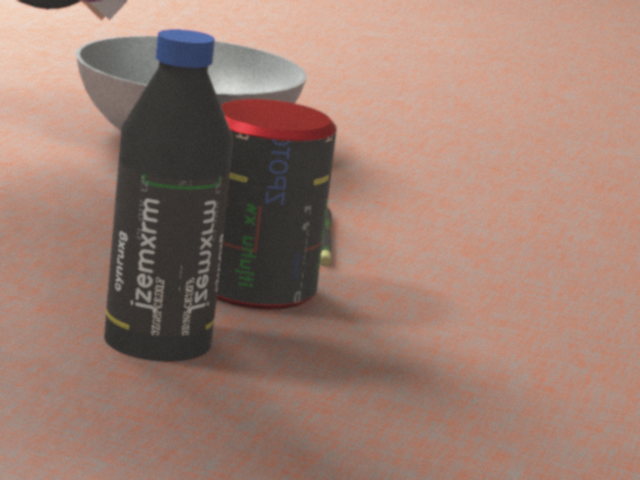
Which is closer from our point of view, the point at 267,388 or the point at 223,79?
the point at 267,388

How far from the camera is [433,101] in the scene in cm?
156.6

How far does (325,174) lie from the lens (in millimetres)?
1027

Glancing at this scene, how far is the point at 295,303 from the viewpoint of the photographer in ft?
3.416

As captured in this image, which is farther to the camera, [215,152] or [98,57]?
[98,57]

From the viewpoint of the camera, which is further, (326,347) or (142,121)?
(326,347)

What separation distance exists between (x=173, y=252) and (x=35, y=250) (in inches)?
7.40

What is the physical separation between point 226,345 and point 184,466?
0.154 meters

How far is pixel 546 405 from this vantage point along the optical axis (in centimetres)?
95.2

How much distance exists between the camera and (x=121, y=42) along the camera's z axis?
1.393 m

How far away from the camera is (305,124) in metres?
1.019

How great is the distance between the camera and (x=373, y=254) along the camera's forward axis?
1154mm

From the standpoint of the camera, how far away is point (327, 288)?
1084mm

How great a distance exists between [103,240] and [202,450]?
0.297 meters

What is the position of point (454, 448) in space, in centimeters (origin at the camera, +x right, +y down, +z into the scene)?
(6.8, 10.5, 88.7)

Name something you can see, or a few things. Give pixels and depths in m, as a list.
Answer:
- pencil (327, 240): 1.148 m

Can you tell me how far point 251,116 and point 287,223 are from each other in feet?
0.215

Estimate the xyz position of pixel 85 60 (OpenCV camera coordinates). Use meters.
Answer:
(-0.179, -0.137, 1.348)
